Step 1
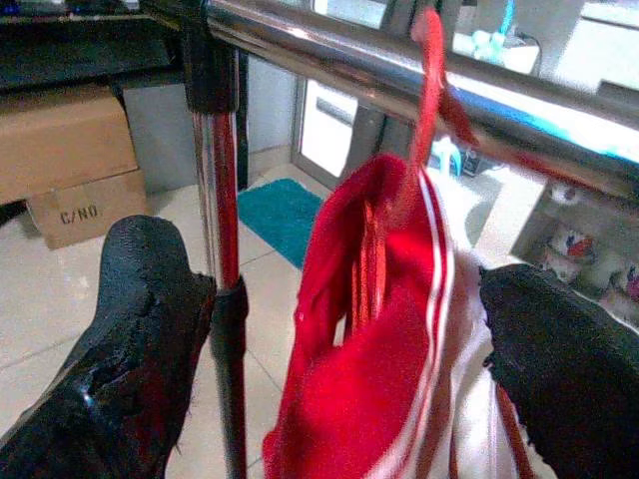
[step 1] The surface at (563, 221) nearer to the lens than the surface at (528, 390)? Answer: No.
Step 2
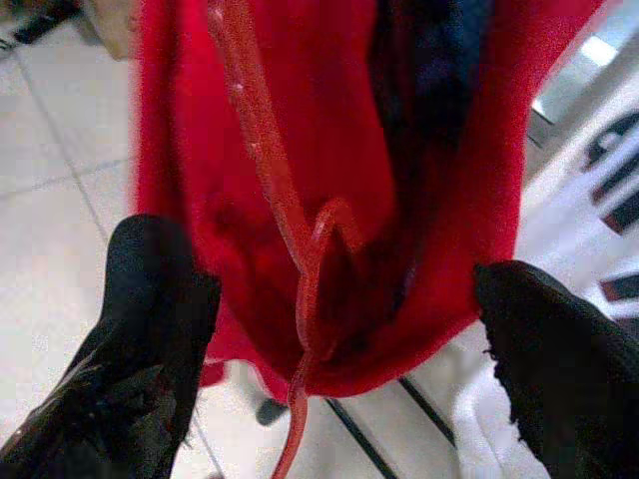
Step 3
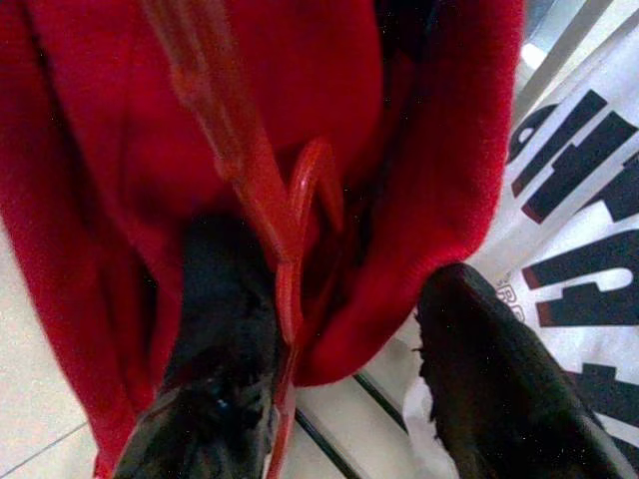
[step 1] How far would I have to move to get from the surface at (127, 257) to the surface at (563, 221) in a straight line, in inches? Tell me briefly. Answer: Approximately 30.2 inches.
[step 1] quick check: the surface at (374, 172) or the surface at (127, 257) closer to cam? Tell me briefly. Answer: That's the surface at (127, 257).
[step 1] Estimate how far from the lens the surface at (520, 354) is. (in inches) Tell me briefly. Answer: It's 3.5 inches away.
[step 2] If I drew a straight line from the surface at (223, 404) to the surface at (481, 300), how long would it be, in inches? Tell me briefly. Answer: The distance is about 29.7 inches.
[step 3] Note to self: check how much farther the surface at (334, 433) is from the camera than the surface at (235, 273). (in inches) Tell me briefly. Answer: 26.6 inches farther.
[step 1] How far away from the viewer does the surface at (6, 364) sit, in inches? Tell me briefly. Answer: Approximately 39.7 inches.
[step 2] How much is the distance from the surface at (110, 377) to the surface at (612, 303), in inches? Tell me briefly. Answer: 14.1 inches or so.
